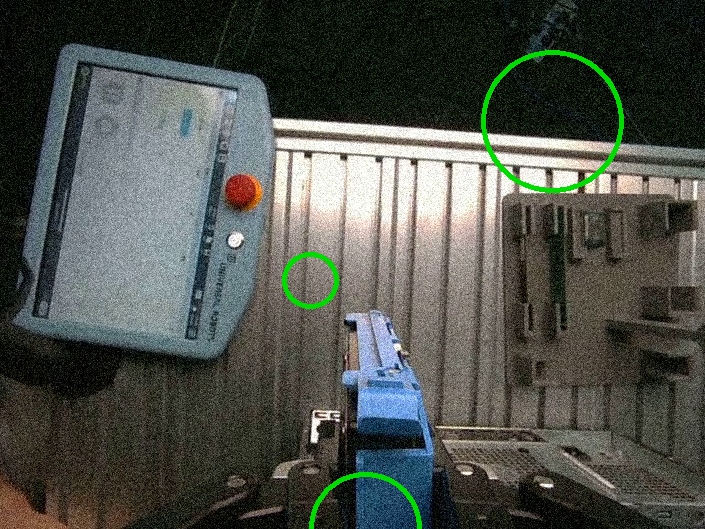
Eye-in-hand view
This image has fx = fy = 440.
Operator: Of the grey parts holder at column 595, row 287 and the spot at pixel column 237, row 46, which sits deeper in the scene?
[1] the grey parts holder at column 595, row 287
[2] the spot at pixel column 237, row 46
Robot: 2
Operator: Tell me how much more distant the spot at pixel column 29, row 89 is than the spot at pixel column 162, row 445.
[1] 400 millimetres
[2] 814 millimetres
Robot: 2
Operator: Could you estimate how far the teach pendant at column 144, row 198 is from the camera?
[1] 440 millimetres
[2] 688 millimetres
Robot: 1
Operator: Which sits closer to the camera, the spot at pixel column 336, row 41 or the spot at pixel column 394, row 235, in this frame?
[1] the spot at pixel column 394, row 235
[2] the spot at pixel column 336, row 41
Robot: 1
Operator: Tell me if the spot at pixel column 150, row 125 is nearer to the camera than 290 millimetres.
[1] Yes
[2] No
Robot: 2
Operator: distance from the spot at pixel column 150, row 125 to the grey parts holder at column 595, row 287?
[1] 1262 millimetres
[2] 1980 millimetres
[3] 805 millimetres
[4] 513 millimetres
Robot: 4
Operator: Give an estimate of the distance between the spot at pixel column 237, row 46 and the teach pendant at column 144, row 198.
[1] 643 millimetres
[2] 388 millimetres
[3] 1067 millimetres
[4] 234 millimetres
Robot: 3
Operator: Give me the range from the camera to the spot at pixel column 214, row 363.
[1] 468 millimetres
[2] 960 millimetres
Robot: 1
